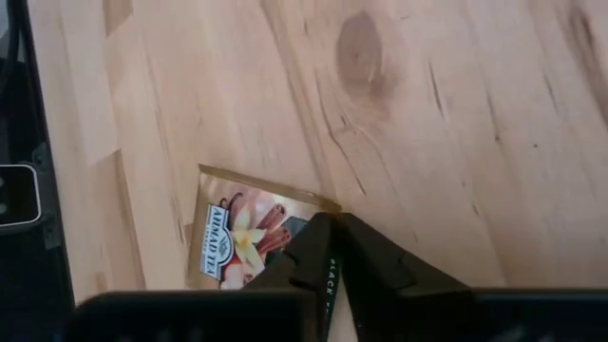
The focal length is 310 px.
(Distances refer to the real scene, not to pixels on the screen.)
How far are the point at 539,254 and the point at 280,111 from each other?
0.309ft

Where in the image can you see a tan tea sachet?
[237, 233]

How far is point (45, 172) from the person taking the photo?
0.218m

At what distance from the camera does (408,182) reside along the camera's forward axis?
9.8 centimetres

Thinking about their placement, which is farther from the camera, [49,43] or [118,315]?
[49,43]

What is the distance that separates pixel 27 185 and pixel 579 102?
29.8cm

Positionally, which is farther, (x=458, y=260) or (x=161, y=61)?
(x=161, y=61)

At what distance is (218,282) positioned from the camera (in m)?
0.136

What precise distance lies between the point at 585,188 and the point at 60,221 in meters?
0.284

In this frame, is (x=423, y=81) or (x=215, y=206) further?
(x=215, y=206)

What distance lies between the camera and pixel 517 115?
0.083 metres

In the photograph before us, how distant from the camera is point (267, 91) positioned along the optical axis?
0.124m

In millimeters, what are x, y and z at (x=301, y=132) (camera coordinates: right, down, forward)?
(-3, -15, 117)

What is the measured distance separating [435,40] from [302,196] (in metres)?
0.067

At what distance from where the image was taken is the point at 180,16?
0.147 m

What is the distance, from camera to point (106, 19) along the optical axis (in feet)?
0.581

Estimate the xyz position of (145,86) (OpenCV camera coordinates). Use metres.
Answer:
(-0.086, -0.045, 0.162)

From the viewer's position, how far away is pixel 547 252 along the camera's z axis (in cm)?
8.1
